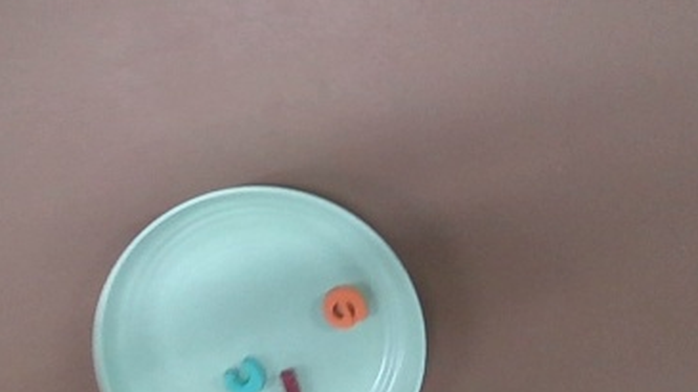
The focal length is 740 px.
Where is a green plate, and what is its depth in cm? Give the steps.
Pixel: (224, 282)
Opposite edges: (94, 346), (425, 346)
Apparent size = 425 - 94 = 331 px
Real size ≈ 19.7 cm
Distance from the camera = focal length · real size / apparent size = 740 · 19.7 / 331 = 44.0 cm
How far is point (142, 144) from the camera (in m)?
0.455
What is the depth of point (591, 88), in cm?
44.1
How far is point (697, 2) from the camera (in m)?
0.434
